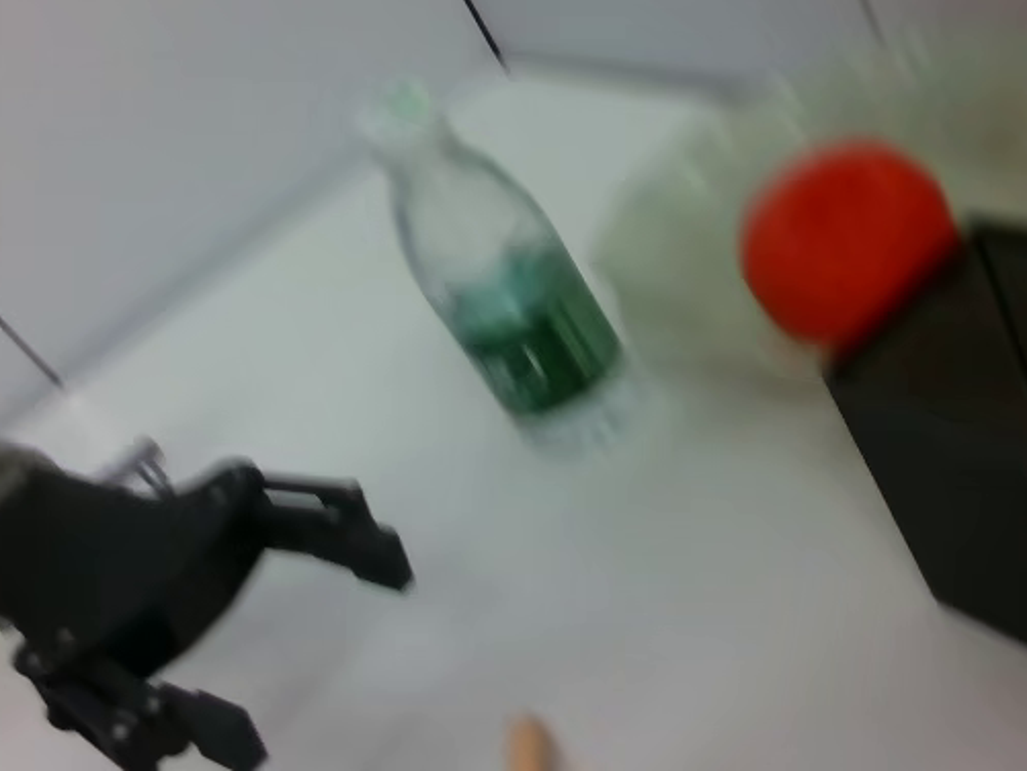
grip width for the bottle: 0.058 meters
